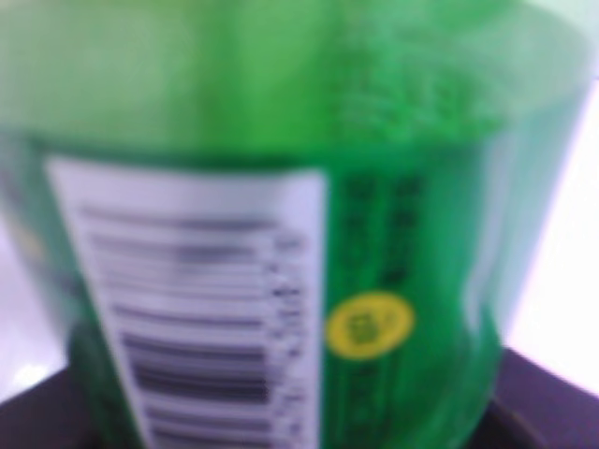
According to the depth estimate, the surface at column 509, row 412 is 6.2 centimeters from the camera.
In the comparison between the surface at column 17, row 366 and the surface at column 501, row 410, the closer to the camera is the surface at column 501, row 410.
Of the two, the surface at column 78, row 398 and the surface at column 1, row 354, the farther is the surface at column 1, row 354.
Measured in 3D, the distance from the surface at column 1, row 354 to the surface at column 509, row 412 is 15.3 centimeters.
